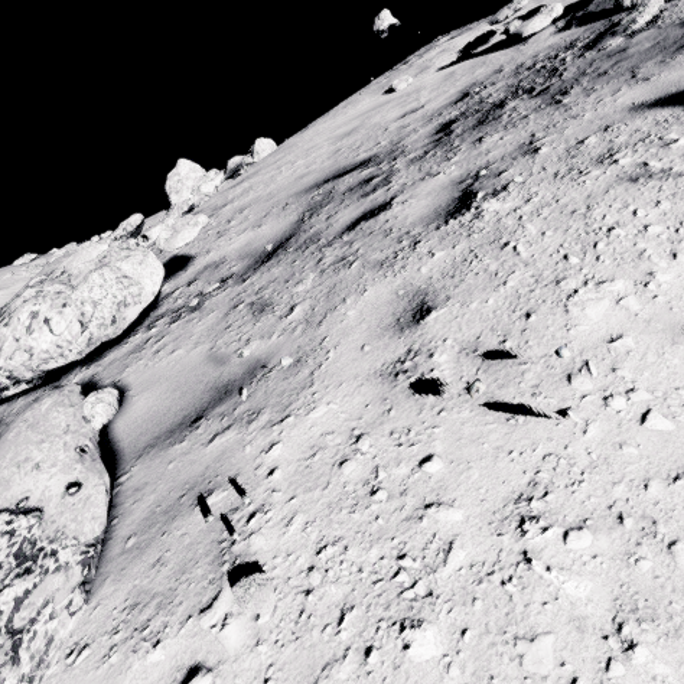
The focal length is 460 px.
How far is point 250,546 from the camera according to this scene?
1680 millimetres

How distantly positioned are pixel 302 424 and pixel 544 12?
915cm

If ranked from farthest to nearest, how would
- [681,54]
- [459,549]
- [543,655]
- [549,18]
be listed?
[549,18], [681,54], [459,549], [543,655]

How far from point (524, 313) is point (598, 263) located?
450 mm

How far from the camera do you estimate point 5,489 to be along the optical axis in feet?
7.06

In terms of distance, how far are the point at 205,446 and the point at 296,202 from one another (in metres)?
4.00

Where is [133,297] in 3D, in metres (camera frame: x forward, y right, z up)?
(3.79, -1.70, 0.37)

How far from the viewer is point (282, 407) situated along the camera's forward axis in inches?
91.1

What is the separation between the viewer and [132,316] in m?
3.86

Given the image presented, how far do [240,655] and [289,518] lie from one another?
43 cm

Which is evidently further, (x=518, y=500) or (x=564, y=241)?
(x=564, y=241)

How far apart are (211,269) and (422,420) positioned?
388 cm

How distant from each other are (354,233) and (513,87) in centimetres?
355

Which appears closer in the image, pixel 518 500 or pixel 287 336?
pixel 518 500

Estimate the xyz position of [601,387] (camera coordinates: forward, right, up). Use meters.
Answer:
(1.70, 0.96, -0.16)

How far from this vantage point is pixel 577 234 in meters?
2.34

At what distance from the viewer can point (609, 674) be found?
3.50 ft

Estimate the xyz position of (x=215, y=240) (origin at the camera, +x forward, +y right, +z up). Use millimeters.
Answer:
(5800, -1592, 1302)

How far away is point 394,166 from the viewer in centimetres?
527

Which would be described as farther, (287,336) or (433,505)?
(287,336)

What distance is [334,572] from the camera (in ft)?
4.87

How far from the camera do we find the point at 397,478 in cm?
169

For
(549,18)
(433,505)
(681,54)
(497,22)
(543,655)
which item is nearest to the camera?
(543,655)
